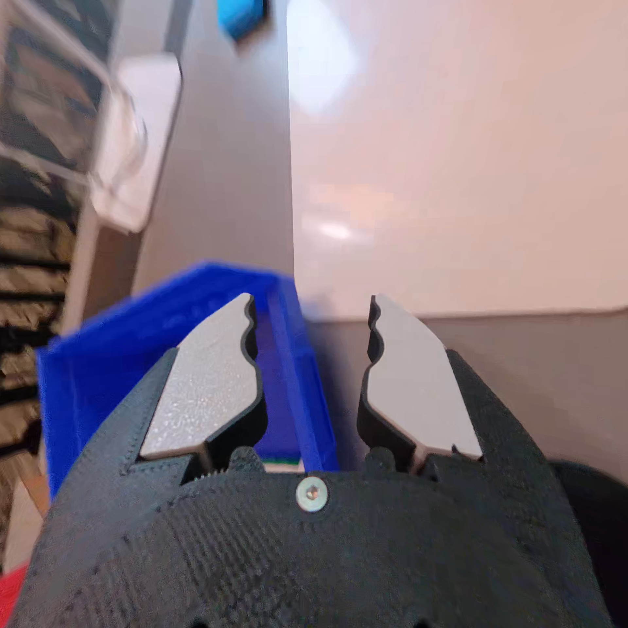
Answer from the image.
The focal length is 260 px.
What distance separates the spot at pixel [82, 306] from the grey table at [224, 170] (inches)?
14.5in
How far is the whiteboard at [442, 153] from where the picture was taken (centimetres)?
19.2cm
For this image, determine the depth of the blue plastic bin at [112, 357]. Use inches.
12.4in
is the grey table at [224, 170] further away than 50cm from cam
no
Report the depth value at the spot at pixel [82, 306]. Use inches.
17.9in
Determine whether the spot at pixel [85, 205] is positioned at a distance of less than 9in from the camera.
no
